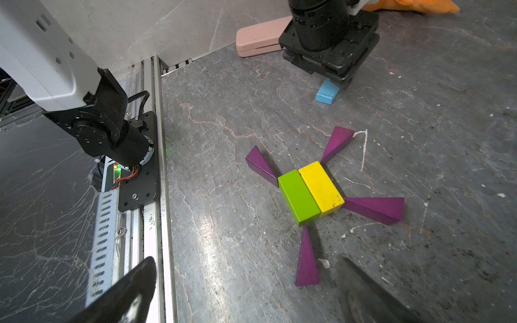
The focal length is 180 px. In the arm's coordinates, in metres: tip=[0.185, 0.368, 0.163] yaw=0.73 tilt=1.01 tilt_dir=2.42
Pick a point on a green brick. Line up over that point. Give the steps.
Green brick: at (306, 211)
Spot straight below the gripper: (271, 271)
Offset right in the image ≈ 0.046 m
Offset up in the image ≈ 0.058 m
Image right, in the arm's axes = (cos(yaw), sin(yaw)) = (cos(0.73), sin(0.73)) = (0.745, 0.667)
Image up, in the arm's axes = (-sin(yaw), cos(yaw)) = (-0.667, 0.745)
Move = offset right · image right + offset up · image up = 0.046 · (0.745, 0.667) + 0.058 · (-0.667, 0.745) = (-0.004, 0.074) m
New position = tip + move = (0.185, 0.368) + (-0.004, 0.074) = (0.181, 0.442) m
Length of the move = √((-0.004)² + 0.074²) = 0.074 m
Lined up to begin with (within 0.02 m)? 0.074 ≥ 0.02, so no
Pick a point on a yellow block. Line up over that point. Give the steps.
Yellow block: at (329, 200)
Spot straight below the gripper: (271, 271)
Offset right in the image ≈ 0.075 m
Offset up in the image ≈ 0.070 m
Image right, in the arm's axes = (cos(yaw), sin(yaw)) = (cos(0.73), sin(0.73)) = (0.745, 0.667)
Image up, in the arm's axes = (-sin(yaw), cos(yaw)) = (-0.667, 0.745)
Move = offset right · image right + offset up · image up = 0.075 · (0.745, 0.667) + 0.070 · (-0.667, 0.745) = (0.009, 0.102) m
New position = tip + move = (0.185, 0.368) + (0.009, 0.102) = (0.194, 0.470) m
Length of the move = √(0.009² + 0.102²) = 0.102 m
Lined up to begin with (within 0.02 m)? 0.102 ≥ 0.02, so no
